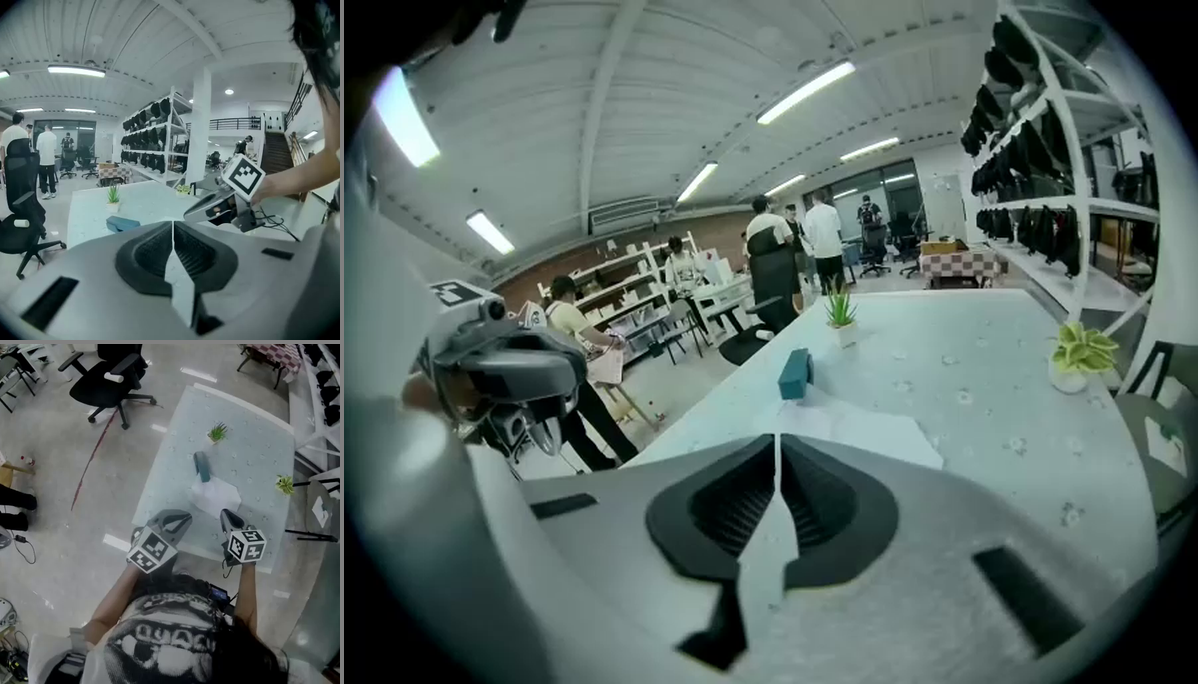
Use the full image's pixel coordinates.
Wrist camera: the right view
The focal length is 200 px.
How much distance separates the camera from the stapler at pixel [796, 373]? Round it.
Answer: around 10 inches
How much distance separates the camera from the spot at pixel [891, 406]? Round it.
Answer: around 9 inches
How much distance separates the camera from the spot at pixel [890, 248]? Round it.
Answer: around 177 inches
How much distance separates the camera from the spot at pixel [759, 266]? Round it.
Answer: around 59 inches
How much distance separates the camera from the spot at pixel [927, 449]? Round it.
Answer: around 6 inches
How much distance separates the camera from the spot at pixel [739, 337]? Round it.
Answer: around 62 inches
